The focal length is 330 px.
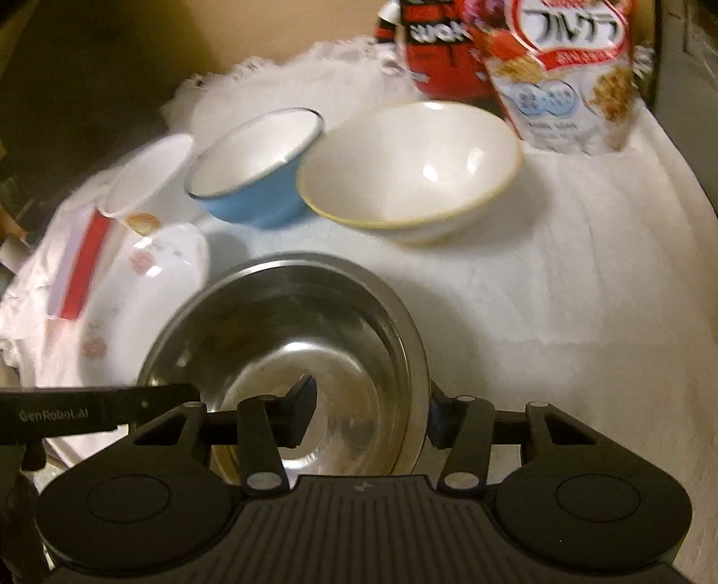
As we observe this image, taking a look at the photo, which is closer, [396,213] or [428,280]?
[428,280]

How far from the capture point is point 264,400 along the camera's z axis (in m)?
0.093

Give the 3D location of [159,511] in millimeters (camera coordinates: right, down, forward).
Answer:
(-35, 36, 41)

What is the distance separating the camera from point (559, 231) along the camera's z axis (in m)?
0.215

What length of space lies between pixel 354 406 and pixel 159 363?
0.359ft

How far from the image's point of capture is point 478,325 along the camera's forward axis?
7.79 inches

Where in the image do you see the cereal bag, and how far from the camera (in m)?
[566, 72], 0.192 m

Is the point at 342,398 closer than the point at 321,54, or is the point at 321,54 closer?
the point at 342,398

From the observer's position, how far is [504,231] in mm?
230

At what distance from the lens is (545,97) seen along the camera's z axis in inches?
8.48

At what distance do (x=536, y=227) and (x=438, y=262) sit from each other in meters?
0.082

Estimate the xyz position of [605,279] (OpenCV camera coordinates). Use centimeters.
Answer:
(16.5, -1.5, 18.4)

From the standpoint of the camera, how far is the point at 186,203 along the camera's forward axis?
1.098 ft

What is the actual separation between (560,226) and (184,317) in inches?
10.29

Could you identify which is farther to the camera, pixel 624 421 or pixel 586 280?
pixel 586 280

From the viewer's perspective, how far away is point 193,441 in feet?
0.219

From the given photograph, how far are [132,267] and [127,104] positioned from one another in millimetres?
282

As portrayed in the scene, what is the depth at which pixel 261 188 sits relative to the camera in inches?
9.28

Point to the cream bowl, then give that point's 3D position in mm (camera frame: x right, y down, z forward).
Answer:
[409, 166], at (38, -111, 259)

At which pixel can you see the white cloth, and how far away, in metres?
[584, 292], 0.185 metres
